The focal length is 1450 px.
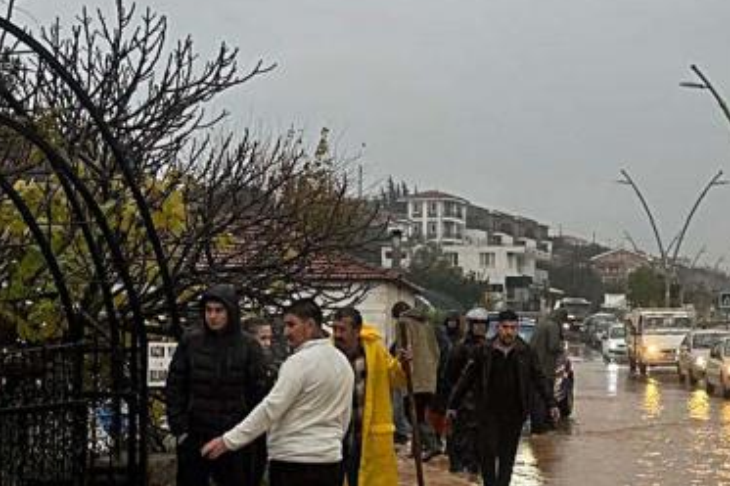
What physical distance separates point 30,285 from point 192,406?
313cm

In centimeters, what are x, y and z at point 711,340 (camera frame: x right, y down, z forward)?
(887, 247, 3652)

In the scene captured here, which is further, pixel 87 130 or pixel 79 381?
pixel 87 130

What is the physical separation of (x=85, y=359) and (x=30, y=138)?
2426 millimetres

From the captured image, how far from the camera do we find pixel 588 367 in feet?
169

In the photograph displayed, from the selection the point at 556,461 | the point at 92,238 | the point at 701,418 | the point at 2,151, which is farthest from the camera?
the point at 701,418

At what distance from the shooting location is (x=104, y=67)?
14.7 meters

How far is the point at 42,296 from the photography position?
11489mm

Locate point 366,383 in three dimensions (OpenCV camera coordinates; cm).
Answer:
(1, 96, 1002)

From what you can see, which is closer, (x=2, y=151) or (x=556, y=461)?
(x=2, y=151)

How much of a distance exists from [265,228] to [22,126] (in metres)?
6.19

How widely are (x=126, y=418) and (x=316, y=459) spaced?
2.99m

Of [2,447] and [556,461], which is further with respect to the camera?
[556,461]

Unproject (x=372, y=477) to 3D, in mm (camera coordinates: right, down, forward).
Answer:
(53, 1620, 10042)

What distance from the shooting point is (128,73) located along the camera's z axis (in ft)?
48.1

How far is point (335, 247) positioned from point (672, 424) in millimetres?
9896

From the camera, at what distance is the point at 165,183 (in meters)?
13.0

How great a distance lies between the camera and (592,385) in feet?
123

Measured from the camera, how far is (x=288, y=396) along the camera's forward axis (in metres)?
8.06

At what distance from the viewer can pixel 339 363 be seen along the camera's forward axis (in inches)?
325

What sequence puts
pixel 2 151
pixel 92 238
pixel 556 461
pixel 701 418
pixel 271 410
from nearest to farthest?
pixel 271 410, pixel 92 238, pixel 2 151, pixel 556 461, pixel 701 418

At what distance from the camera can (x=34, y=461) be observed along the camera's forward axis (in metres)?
8.55

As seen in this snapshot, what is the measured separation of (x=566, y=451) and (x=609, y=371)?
29675mm
